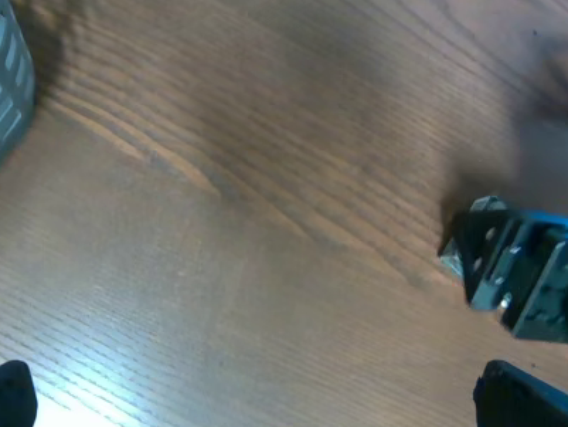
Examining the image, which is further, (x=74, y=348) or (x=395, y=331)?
(x=395, y=331)

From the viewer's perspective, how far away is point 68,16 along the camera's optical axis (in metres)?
0.342

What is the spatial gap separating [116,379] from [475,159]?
0.334 metres

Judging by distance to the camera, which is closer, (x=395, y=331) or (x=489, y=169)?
(x=395, y=331)

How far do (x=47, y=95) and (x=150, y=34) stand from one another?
9.1cm

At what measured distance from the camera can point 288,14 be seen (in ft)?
1.250

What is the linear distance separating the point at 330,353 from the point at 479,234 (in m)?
0.137

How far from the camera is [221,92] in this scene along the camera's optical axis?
1.180 ft

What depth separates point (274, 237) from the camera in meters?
0.353

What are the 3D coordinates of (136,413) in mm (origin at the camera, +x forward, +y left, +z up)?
(314, 104, -141)

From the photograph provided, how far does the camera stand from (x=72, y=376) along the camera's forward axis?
30.8cm

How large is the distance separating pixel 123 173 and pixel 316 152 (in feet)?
0.491

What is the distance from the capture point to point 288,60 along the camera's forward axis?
37.6 centimetres

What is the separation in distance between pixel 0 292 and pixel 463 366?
353 millimetres

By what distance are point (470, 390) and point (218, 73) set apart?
321mm

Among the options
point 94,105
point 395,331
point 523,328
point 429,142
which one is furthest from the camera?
point 429,142

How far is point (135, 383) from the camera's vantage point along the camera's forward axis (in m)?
0.317

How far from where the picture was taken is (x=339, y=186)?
370 mm

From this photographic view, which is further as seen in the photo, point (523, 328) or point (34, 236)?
point (34, 236)

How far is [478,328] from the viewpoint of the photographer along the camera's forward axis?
37.9 cm

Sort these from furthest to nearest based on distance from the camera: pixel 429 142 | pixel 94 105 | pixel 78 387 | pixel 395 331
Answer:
pixel 429 142 > pixel 395 331 > pixel 94 105 > pixel 78 387

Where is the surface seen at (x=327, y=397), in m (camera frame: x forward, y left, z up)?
(0.345, -0.033, -0.139)

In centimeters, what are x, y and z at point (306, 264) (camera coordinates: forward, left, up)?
(35.6, -1.7, -3.9)
